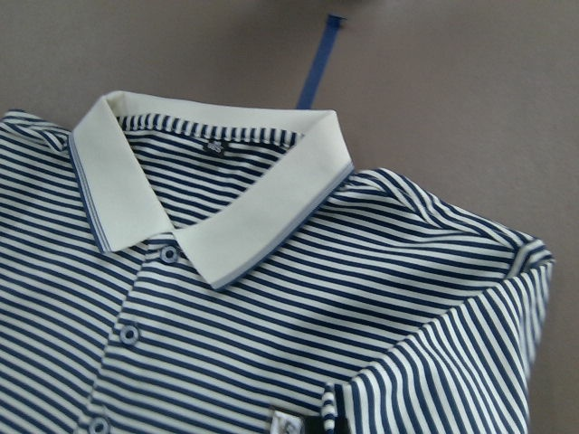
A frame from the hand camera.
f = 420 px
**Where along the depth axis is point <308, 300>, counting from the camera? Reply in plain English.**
Measured from the camera, point <308, 300> is 238 mm away.

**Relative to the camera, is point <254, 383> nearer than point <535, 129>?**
Yes

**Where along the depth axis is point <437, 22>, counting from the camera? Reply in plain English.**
Relative to the camera, point <437, 22> sits at a depth of 300 mm.

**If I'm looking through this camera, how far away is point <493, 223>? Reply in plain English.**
The range from the camera to point <493, 223> is 236 mm.

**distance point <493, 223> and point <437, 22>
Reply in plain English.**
Point <493, 223> and point <437, 22> sit about 157 mm from each other.

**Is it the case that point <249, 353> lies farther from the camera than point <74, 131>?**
No

